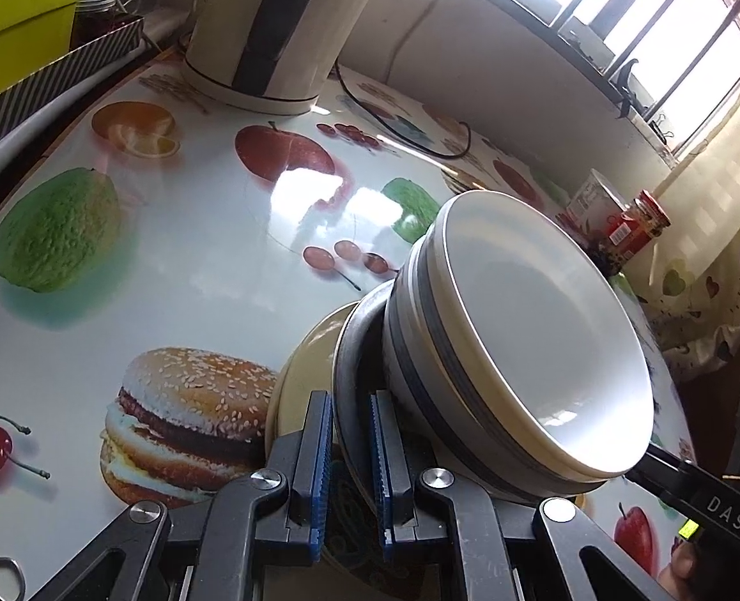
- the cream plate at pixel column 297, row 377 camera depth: 0.15 meters
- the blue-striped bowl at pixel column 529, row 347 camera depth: 0.15 meters
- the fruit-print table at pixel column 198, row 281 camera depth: 0.19 meters
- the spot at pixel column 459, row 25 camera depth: 0.47 meters
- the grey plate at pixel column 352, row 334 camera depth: 0.13 meters
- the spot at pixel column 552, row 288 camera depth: 0.16 meters
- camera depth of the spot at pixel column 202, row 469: 0.14 meters
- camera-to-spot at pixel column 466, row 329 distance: 0.09 meters
